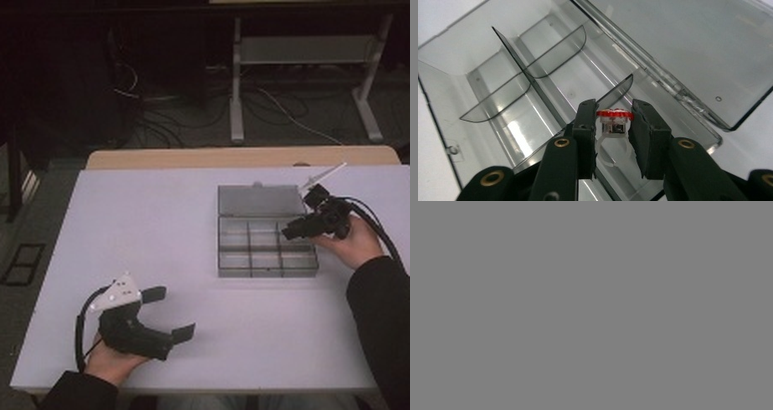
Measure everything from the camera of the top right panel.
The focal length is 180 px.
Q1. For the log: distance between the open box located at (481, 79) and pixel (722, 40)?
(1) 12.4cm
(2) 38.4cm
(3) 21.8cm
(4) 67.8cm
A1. (3) 21.8cm

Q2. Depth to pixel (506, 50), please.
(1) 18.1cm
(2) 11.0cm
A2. (1) 18.1cm

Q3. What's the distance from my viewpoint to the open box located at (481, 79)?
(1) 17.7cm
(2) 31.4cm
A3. (1) 17.7cm

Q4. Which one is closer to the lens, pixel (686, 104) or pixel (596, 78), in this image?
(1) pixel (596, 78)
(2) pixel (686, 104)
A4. (2) pixel (686, 104)

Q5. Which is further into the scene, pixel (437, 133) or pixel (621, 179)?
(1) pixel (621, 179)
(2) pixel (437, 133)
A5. (2) pixel (437, 133)

